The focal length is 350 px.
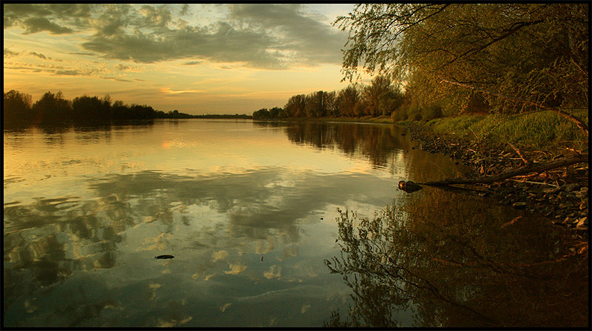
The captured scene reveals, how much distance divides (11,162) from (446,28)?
19.1 meters

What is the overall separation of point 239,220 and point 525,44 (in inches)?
494

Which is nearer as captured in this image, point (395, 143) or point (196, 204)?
point (196, 204)

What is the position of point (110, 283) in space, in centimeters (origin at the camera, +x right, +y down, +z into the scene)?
(-275, 175, 518)

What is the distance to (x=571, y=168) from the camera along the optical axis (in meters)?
10.1

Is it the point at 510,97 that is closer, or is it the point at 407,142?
the point at 510,97

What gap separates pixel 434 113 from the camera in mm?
59125

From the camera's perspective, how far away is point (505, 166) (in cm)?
1404

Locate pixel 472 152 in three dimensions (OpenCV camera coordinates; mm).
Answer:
(10000, -749, 19812)

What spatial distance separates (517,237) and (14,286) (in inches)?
356

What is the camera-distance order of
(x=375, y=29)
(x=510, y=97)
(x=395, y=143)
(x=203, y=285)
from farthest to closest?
1. (x=395, y=143)
2. (x=375, y=29)
3. (x=510, y=97)
4. (x=203, y=285)

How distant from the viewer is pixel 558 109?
931cm

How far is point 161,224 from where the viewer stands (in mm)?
7754

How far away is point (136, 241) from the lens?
22.2 feet

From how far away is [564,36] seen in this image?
39.4ft

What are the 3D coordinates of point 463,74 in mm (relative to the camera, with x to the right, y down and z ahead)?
(6868, -3741, 14344)

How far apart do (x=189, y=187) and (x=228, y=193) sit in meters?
1.62

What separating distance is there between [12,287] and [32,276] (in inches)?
12.6

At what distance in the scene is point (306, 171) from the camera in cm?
1551

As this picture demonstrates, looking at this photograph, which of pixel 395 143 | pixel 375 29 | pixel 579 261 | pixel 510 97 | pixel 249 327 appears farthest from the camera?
pixel 395 143

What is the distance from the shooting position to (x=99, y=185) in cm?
1170

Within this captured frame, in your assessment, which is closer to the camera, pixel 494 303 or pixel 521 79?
pixel 494 303

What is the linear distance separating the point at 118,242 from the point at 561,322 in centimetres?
715
